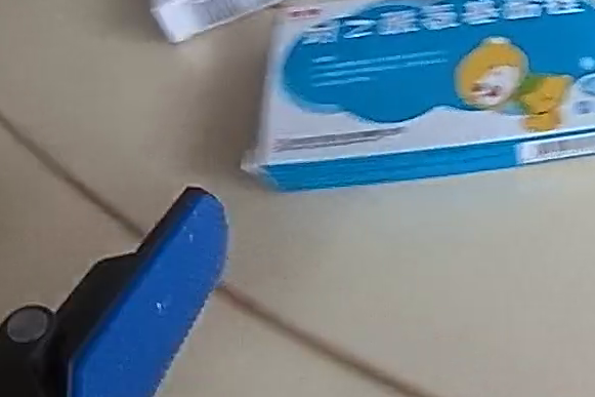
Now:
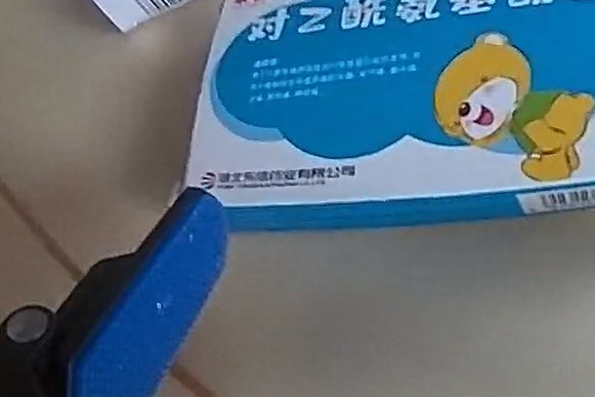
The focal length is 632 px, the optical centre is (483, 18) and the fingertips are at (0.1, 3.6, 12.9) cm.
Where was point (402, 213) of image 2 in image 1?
[432, 161]
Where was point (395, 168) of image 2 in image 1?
[431, 127]
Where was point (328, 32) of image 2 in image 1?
[372, 36]
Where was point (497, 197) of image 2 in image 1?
[505, 144]
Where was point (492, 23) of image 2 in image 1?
[495, 29]
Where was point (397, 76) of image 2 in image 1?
[428, 66]
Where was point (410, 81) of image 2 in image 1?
[437, 69]
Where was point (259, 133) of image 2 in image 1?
[323, 108]
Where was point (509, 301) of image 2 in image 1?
[511, 227]
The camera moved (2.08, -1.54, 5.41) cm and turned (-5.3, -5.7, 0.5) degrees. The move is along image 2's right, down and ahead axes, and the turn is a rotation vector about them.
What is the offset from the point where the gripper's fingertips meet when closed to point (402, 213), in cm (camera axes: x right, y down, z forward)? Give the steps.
In image 1: (432, 161)
Lens distortion: small
Corrected for the turn = (432, 161) rotated by (5.3, 5.7, -0.5) degrees = (496, 100)
Shift in y = 100 - 213 = -113 px
Pixels from centre = 100 - 18 = 82 px
Depth = (focal length * move down - pixels from centre * move ahead) / shift = (632 * (-1.54) - 82 * 5.41) / (-113) = (-973.28 - 443.62) / (-113) = -1416.9 / (-113) = 12.5 cm
Right of the camera ≈ -1.7 cm
Down from the camera ≈ 4.1 cm
From the fingertips = (right, down, depth) - fingertips = (-1.7, 4.1, 12.5) - (0.1, 3.6, 12.9) = (-1.8, 0.5, -0.4) cm
Would the fingertips close on that exact spot? yes
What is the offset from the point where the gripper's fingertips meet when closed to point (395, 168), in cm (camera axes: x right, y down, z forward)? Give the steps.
In image 1: (431, 127)
Lens distortion: small
Corrected for the turn = (431, 127) rotated by (5.3, 5.7, -0.5) degrees = (495, 67)
Shift in y = 67 - 168 = -101 px
Pixels from centre = 67 - 18 = 49 px
Depth = (focal length * move down - pixels from centre * move ahead) / shift = (632 * (-1.54) - 49 * 5.41) / (-101) = (-973.28 - 265.09) / (-101) = -1238.37 / (-101) = 12.3 cm
Right of the camera = (x - centre x) * depth / focal length = (395 - 483) * 12.3 / 632 = -1.7 cm
Down from the camera = (y - centre y) * depth / focal length = (168 - 18) * 12.3 / 632 = 2.9 cm
From the fingertips = (right, down, depth) - fingertips = (-1.7, 2.9, 12.3) - (0.1, 3.6, 12.9) = (-1.8, -0.7, -0.6) cm
Would the fingertips close on that exact spot? yes
